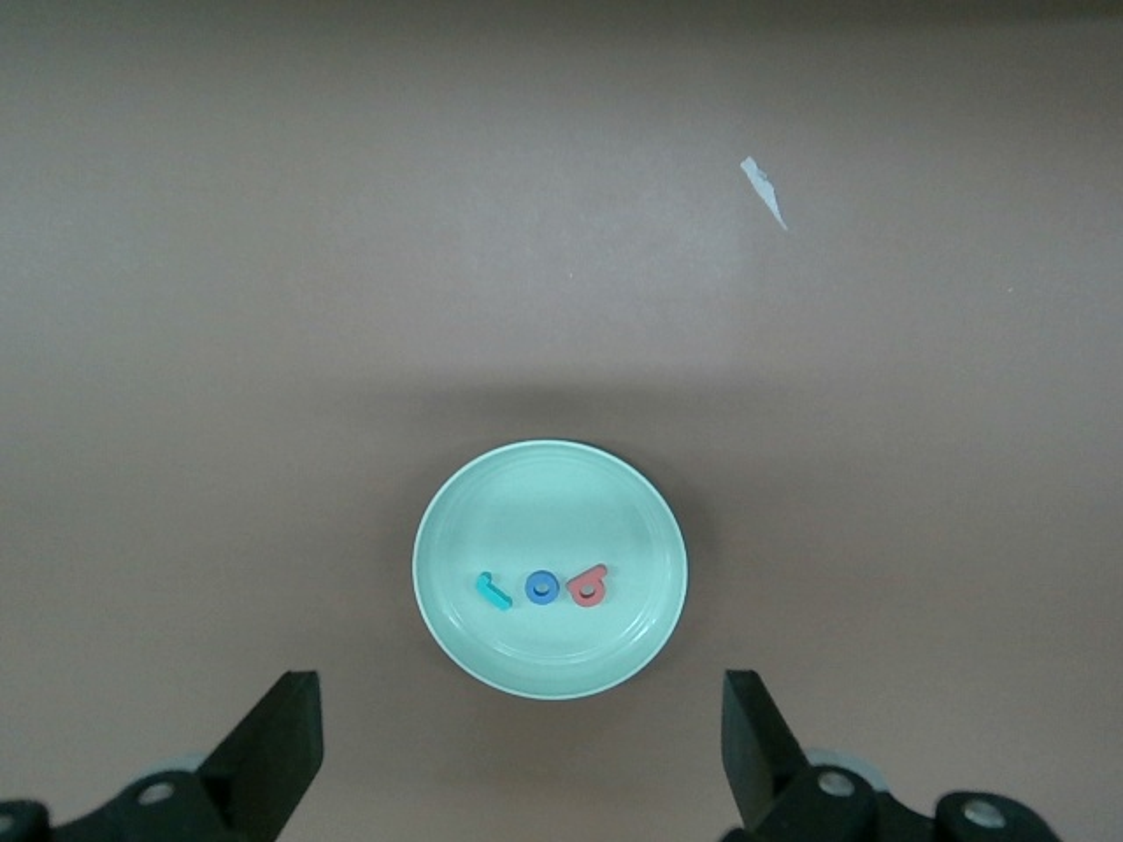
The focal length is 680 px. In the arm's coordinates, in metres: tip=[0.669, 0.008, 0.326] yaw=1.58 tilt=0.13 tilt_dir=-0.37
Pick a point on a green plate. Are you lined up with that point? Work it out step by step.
Green plate: pixel (548, 677)
Where the gripper would land: (575, 416)
Gap right in the image ≈ -0.024 m
Gap up in the image ≈ -0.201 m
Image right, in the arm's axes = (cos(yaw), sin(yaw)) = (cos(1.58), sin(1.58)) = (-0.009, 1.000)
Image up, in the arm's axes = (-sin(yaw), cos(yaw)) = (-1.000, -0.009)
Move = gap right × image right + gap up × image up = -0.024 × (-0.009, 1.000) + (-0.201) × (-1.000, -0.009) = (0.201, -0.022) m
Goal = tip + move = (0.669, 0.008) + (0.201, -0.022) = (0.870, -0.014) m
Distance to move = √(0.201² + (-0.022)²) = 0.202 m
Lined up (within 0.02 m)? 0.202 ≥ 0.02, so no
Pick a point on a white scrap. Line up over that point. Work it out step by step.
White scrap: pixel (762, 190)
Where the gripper would land: (575, 416)
Gap right in the image ≈ 0.130 m
Gap up in the image ≈ 0.155 m
Image right, in the arm's axes = (cos(yaw), sin(yaw)) = (cos(1.58), sin(1.58)) = (-0.009, 1.000)
Image up, in the arm's axes = (-sin(yaw), cos(yaw)) = (-1.000, -0.009)
Move = gap right × image right + gap up × image up = 0.130 × (-0.009, 1.000) + 0.155 × (-1.000, -0.009) = (-0.156, 0.129) m
Goal = tip + move = (0.669, 0.008) + (-0.156, 0.129) = (0.513, 0.137) m
Distance to move = √((-0.156)² + 0.129²) = 0.202 m
Lined up to begin with (within 0.02 m)? 0.202 ≥ 0.02, so no
